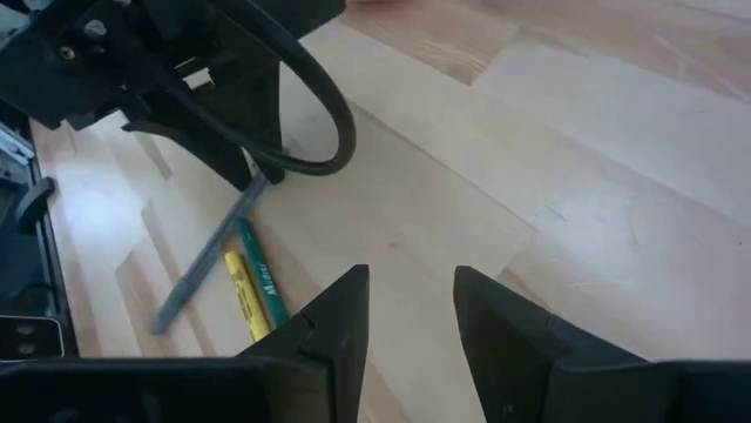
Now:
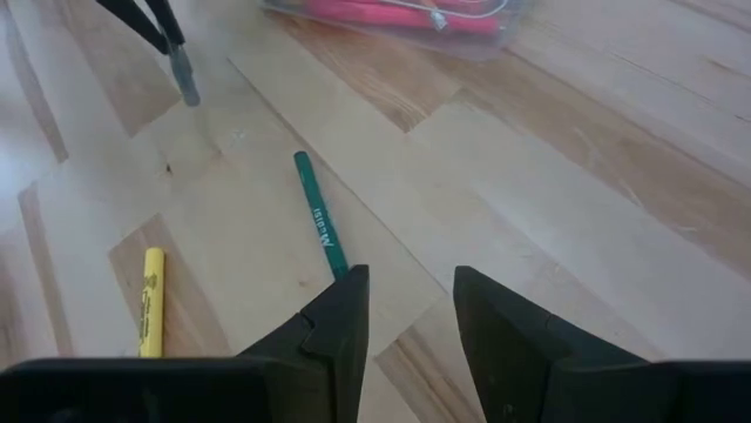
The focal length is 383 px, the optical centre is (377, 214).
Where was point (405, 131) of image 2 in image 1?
[468, 83]
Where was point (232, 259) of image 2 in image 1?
[324, 234]
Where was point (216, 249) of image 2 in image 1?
[308, 228]
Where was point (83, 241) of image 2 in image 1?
[197, 241]
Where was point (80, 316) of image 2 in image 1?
[205, 303]
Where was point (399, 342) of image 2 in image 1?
hidden
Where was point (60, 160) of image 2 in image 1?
[166, 177]
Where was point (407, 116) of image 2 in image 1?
[468, 69]
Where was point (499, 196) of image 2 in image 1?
[579, 127]
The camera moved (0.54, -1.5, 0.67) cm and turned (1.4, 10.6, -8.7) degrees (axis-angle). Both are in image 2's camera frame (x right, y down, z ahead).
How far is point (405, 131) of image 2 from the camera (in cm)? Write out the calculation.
Same point in image 1: (468, 83)
Lens distortion: small
Without the rotation = (468, 83) rotated by (-1.4, -10.6, 8.7) degrees = (413, 107)
Shift in y = 107 - 131 = -24 px
Pixels from centre = 107 - 214 = -107 px
Depth = (focal length * move down - pixels from centre * move ahead) / shift = (383 * (-1.5) - (-107) * 0.67) / (-24) = (-574.5 - (-71.69)) / (-24) = -502.81 / (-24) = 21.0 cm
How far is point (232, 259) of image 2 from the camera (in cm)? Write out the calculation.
Same point in image 1: (324, 234)
Lens distortion: small
Without the rotation = (324, 234) rotated by (-1.4, -10.6, 8.7) degrees = (246, 230)
Shift in y = 230 - 259 = -29 px
Pixels from centre = 230 - 214 = 16 px
Depth = (focal length * move down - pixels from centre * move ahead) / shift = (383 * (-1.5) - 16 * 0.67) / (-29) = (-574.5 - 10.72) / (-29) = -585.22 / (-29) = 20.2 cm
